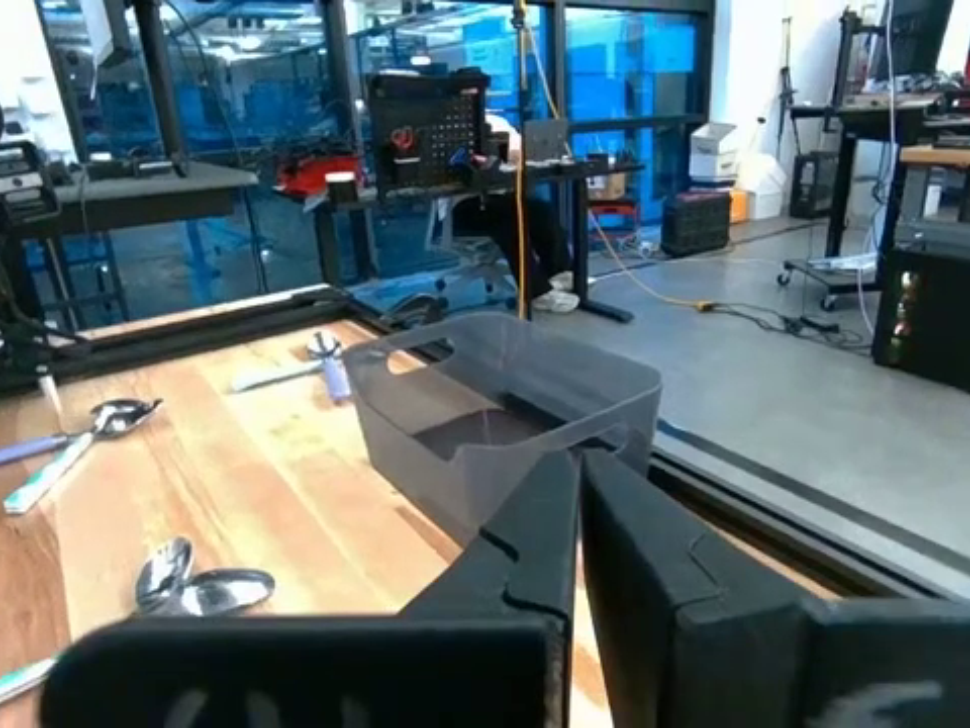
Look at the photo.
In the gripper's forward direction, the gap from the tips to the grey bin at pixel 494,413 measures 0.375 m.
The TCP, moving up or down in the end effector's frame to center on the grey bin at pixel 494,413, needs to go 0.163 m down.
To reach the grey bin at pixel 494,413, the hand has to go left.
